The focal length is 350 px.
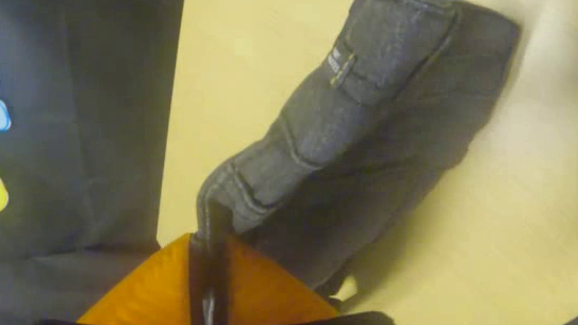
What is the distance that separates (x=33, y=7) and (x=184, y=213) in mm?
667

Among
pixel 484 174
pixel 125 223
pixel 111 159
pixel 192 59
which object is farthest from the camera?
pixel 125 223

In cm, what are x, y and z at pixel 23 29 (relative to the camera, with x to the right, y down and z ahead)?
(-48.8, -26.3, 44.4)

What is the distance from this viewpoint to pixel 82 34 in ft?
1.774

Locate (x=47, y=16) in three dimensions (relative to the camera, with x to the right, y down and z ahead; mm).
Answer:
(-446, -296, 461)

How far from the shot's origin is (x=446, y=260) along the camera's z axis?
1.013 ft

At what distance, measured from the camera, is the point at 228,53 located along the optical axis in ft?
1.640

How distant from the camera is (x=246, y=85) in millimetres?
495

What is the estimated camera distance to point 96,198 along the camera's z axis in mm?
987

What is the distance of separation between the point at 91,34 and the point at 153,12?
0.149 meters

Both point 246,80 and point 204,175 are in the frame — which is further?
point 204,175

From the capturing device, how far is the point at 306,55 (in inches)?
15.21

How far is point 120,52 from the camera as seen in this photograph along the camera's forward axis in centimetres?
63.3

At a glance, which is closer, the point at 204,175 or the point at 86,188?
the point at 204,175

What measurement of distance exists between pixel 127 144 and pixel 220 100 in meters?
0.459

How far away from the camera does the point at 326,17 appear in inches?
13.49

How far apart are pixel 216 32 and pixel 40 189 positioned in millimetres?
758

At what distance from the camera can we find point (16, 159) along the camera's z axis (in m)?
0.672

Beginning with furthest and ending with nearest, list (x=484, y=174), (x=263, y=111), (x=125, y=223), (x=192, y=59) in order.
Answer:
(x=125, y=223)
(x=192, y=59)
(x=263, y=111)
(x=484, y=174)

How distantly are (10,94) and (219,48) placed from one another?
1.566 feet

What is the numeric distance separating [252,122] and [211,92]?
0.127m

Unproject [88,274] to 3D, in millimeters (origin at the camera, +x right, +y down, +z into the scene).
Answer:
(-794, 598, 1217)

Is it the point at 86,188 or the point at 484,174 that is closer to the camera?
the point at 484,174
